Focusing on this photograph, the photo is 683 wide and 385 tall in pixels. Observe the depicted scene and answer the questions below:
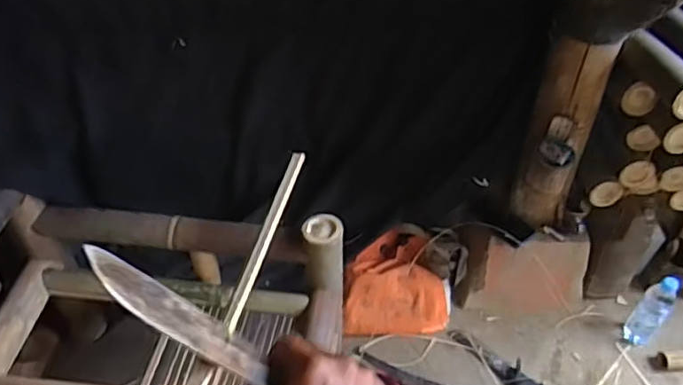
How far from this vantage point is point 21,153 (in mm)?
1426

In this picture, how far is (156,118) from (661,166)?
113.5 centimetres

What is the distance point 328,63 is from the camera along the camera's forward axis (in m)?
1.54

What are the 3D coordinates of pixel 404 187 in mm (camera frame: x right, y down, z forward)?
(158, -12, 1511)

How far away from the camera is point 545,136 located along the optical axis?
121.3 cm

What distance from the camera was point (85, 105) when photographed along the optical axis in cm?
145.7

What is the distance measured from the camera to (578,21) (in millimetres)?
1049

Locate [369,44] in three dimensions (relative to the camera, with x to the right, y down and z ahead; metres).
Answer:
(0.071, -0.370, 1.513)

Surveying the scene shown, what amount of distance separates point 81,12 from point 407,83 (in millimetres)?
781

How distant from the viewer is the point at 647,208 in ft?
4.83

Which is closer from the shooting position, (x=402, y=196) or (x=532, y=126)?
(x=532, y=126)

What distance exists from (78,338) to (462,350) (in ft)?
3.02

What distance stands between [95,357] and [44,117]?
0.59 meters

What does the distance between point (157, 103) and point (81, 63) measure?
0.643ft

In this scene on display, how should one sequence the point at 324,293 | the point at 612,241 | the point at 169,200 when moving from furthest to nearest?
the point at 169,200 > the point at 612,241 > the point at 324,293

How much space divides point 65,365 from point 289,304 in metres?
0.63

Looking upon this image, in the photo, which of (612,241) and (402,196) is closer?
(612,241)

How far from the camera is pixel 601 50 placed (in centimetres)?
108.7

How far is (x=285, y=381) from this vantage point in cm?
42.8

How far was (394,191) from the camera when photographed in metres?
1.51

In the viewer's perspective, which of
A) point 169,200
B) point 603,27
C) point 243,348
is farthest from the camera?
point 169,200

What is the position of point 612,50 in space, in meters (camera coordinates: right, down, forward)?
(0.492, -0.258, 1.092)

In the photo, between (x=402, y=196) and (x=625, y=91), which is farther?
(x=402, y=196)
